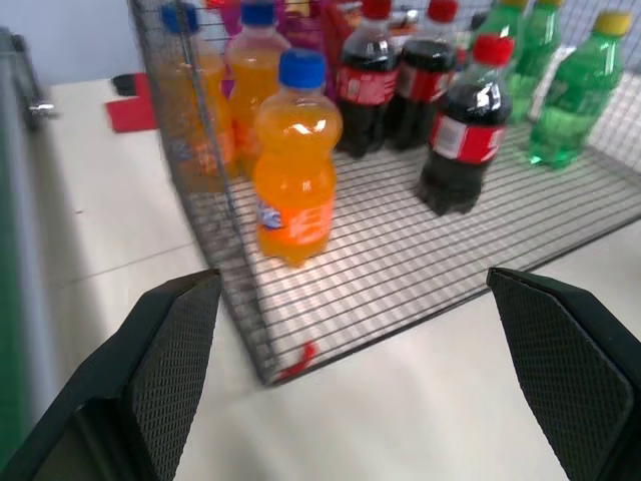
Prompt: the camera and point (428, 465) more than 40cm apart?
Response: No.

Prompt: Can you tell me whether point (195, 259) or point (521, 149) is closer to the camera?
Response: Looks like point (195, 259).

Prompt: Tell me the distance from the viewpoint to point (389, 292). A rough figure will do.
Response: The camera is 31cm from point (389, 292).

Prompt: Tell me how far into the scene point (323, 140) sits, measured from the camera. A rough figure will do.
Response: Maybe 25cm.

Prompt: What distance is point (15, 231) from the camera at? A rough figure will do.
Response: The depth is 23cm.

